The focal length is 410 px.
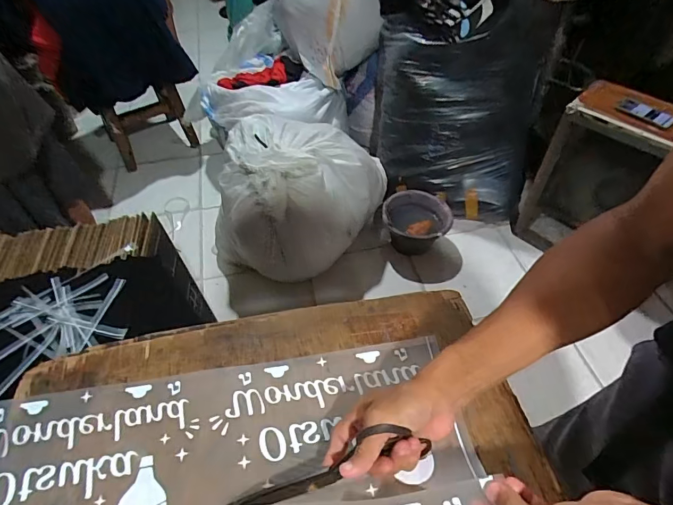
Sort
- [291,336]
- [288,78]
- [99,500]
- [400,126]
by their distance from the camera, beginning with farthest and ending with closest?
[288,78], [400,126], [291,336], [99,500]

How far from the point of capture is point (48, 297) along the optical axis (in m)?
0.811

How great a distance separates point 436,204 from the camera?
1.670 metres

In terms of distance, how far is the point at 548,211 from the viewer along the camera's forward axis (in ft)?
5.385

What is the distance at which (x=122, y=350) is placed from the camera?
55.6 cm

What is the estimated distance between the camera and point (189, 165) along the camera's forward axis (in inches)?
86.71

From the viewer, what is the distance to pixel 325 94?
1.804 m

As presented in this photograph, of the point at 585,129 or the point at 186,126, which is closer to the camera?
the point at 585,129

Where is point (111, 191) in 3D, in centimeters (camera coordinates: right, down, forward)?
(-115.4, -31.3, 212.7)

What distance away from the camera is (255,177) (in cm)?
126.5

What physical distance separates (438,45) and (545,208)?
0.742 metres

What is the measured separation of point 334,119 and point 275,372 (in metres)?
1.459

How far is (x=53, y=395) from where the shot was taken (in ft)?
1.670

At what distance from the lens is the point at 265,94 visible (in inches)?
68.33

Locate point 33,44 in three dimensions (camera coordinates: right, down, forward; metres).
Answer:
(-1.208, -0.827, 1.649)

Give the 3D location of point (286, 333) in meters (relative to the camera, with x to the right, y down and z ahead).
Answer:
(-0.068, 0.112, 0.570)

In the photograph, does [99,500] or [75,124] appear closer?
[99,500]

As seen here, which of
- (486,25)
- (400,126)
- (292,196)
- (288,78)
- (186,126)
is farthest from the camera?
(186,126)

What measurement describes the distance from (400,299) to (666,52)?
1.902 metres

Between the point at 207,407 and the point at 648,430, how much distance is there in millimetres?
494

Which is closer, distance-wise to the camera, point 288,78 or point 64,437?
point 64,437

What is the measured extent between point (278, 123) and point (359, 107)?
58.2 centimetres

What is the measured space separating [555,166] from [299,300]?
3.390 feet
